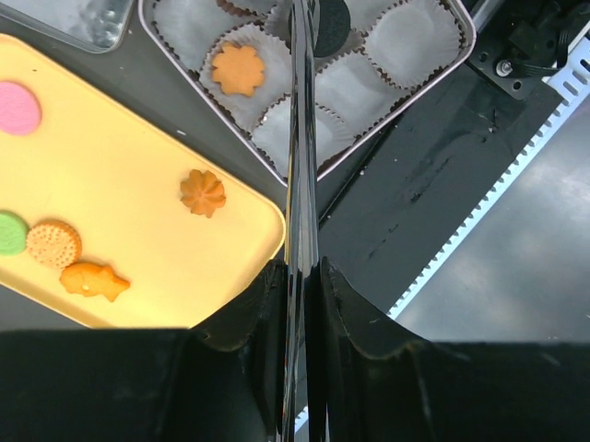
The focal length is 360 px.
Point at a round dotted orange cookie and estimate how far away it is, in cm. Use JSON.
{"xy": [53, 243], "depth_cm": 34.3}
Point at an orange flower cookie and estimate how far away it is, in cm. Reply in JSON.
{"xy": [204, 192], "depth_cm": 33.1}
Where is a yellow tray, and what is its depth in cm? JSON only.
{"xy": [97, 169], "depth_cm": 33.1}
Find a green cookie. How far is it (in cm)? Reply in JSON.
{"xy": [13, 227], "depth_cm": 33.9}
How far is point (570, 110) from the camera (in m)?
0.326
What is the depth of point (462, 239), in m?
0.364
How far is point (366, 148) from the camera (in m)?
0.337
